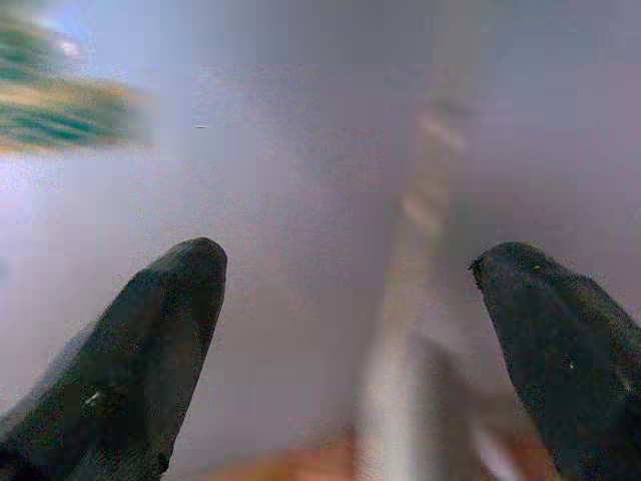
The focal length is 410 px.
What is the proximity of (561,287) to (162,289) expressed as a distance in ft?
0.238

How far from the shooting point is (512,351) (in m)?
0.084

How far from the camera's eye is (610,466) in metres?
0.063

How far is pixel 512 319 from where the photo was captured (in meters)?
0.085

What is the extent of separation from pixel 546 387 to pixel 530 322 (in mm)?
12

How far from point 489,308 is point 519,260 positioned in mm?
14

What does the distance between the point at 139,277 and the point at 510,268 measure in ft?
0.248

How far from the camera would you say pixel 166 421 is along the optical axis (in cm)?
6.9

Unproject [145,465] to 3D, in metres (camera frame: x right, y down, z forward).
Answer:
(-0.028, 0.036, 0.064)

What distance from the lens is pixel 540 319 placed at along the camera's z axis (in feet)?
0.250

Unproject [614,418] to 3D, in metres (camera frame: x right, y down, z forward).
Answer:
(0.044, 0.027, 0.060)

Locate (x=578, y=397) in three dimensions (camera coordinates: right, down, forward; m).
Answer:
(0.042, 0.026, 0.066)

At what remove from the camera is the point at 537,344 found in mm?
76

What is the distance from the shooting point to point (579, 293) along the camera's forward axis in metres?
0.072

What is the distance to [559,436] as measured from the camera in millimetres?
70

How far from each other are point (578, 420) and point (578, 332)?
1.4 cm

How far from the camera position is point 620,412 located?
0.196ft
